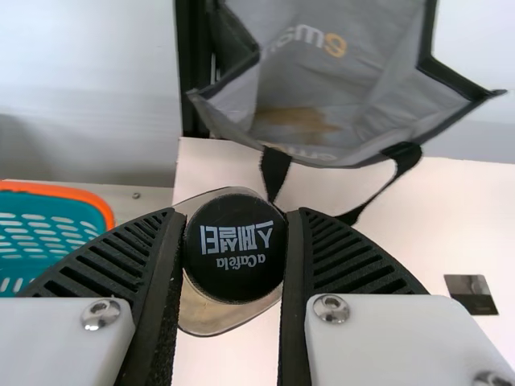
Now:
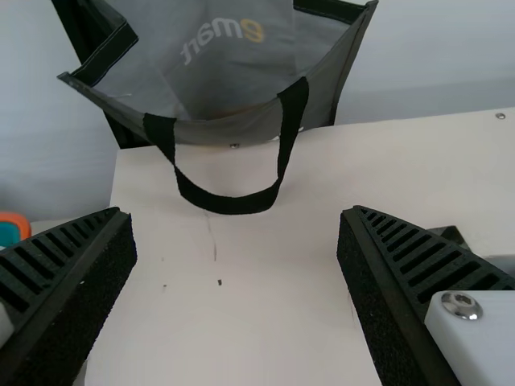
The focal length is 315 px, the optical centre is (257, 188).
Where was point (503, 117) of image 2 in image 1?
out of view
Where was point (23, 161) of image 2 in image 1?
[62, 113]
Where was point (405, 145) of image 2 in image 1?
[448, 187]
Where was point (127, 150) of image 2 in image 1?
[191, 140]
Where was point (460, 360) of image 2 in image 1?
on the gripper
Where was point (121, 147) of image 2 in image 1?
[183, 134]
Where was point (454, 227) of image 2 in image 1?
[481, 276]
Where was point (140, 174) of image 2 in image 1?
[202, 167]
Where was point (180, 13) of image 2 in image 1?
[274, 16]
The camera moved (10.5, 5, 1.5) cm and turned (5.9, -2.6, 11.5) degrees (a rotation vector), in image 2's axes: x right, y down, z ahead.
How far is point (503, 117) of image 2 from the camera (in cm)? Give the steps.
Same point in image 1: out of view, so can't triangulate
Depth: about 51.4 cm
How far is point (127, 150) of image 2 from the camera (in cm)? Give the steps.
Same point in image 1: (191, 140)
Lens distortion: small
With the camera's turn undone = (191, 140) rotated by (-5.9, 2.6, -11.5) degrees = (201, 185)
Shift in x = 201 - 127 = 74 px
Pixels from centre = 201 - 257 = -56 px
Depth = (focal length * move right - pixels from centre * move ahead) / shift = (315 * 10.5 - (-56) * 1.5) / 74 = (3307.5 - (-84)) / 74 = 3391.5 / 74 = 45.8 cm
